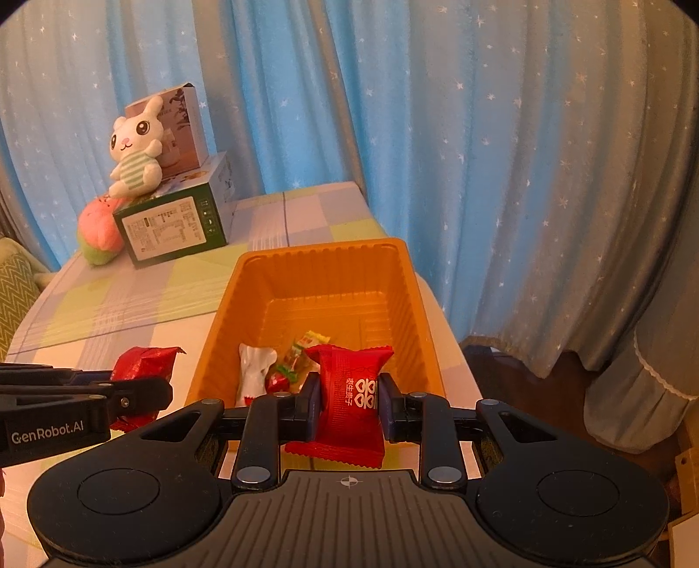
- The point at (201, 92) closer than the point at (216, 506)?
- No.
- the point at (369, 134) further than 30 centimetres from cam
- Yes.
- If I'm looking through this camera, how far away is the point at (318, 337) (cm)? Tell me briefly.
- Depth: 36.5 centimetres.
